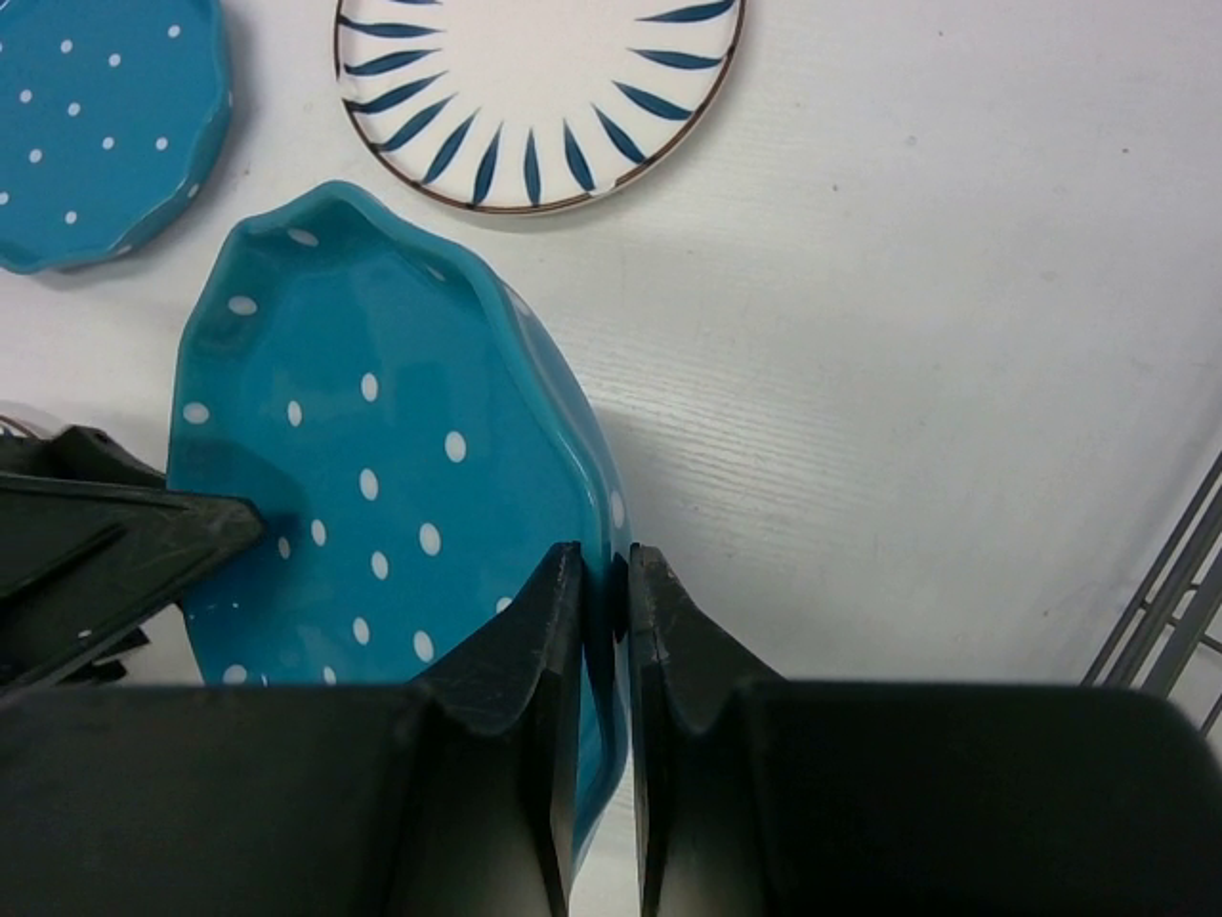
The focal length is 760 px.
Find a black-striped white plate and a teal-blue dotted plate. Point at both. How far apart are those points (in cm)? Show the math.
Black-striped white plate: at (535, 77), depth ≈ 36.2 cm
Teal-blue dotted plate: at (382, 478), depth ≈ 19.4 cm
Offset in the image plane ≈ 19.0 cm
Depth offset = 36.2 − 19.4 = 16.8 cm
Distance = √(offset in the image plane² + depth offset²) = √(19.0² + 16.8²) = 25.4 cm
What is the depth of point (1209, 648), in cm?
29.1
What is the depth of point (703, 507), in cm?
33.3
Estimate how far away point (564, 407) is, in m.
0.14
